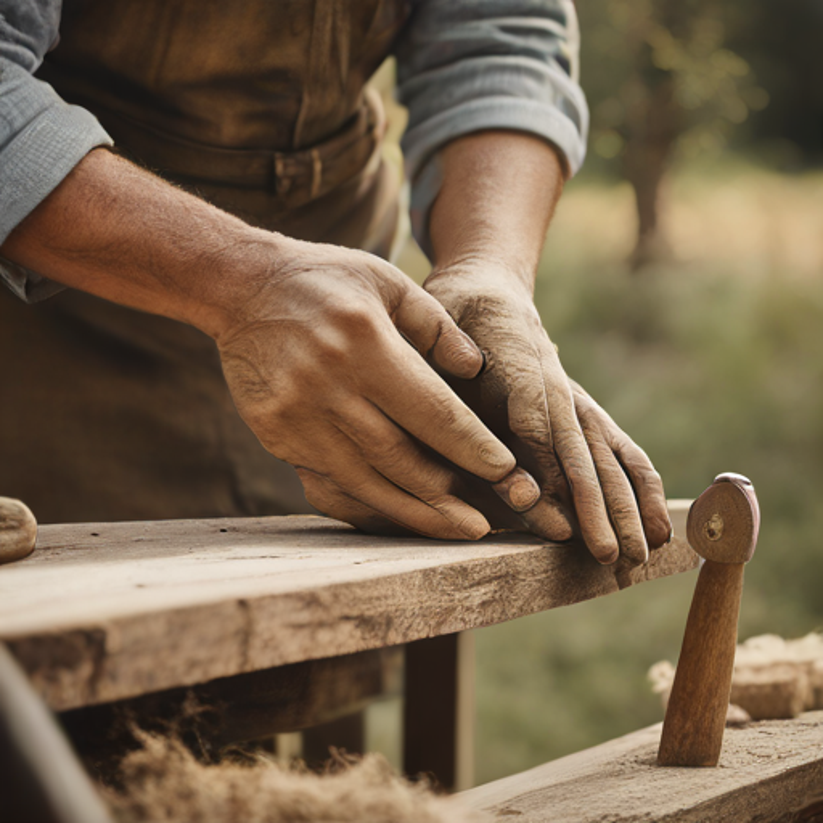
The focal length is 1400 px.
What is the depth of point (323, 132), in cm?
119.3
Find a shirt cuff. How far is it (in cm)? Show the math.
Position in the image: (479, 122)
Endpoints: (409, 176), (584, 110)
Size in the image = sqrt((584 - 409)**2 + (176 - 110)**2) = 187 px
Real size ~ 15.2 cm
Depth = focal length * real size / size in the image = 1400 * 15.2 / 187 = 113.8 cm
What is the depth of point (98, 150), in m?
0.864
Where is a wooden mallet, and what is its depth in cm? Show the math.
Position in the image: (709, 622)
Endpoints: (687, 764), (735, 474)
Size in the image = sqrt((735 - 687)**2 + (764 - 474)**2) = 294 px
Real size ~ 17.7 cm
Depth = focal length * real size / size in the image = 1400 * 17.7 / 294 = 84.3 cm
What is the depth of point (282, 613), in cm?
65.1
